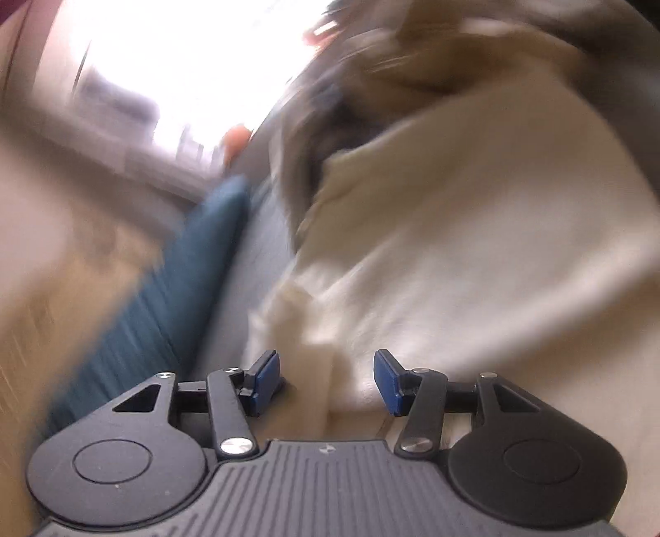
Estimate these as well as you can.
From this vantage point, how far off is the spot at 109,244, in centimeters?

127.5 centimeters

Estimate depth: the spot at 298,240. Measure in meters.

0.412 meters

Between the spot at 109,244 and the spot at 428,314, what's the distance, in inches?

63.9 inches

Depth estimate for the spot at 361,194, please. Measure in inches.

10.8 inches

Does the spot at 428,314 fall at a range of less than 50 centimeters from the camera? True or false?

True

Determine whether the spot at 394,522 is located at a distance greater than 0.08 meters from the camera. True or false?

False

